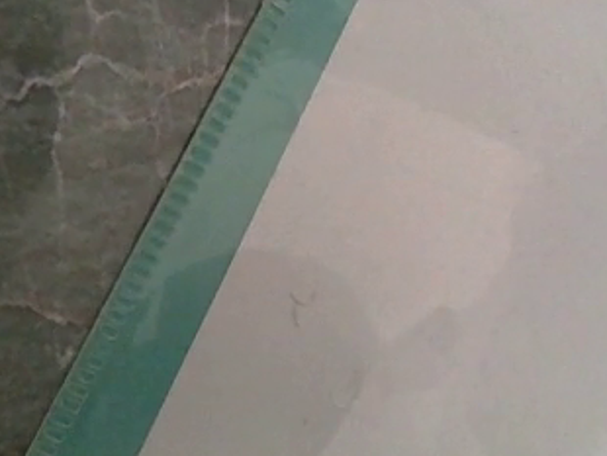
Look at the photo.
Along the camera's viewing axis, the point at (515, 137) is 11.6 cm out.
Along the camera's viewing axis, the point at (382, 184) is 10.7 cm out.
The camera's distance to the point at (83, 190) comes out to 9.0 cm.
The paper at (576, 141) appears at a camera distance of 12.1 cm.
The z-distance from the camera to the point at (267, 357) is 10.3 cm.
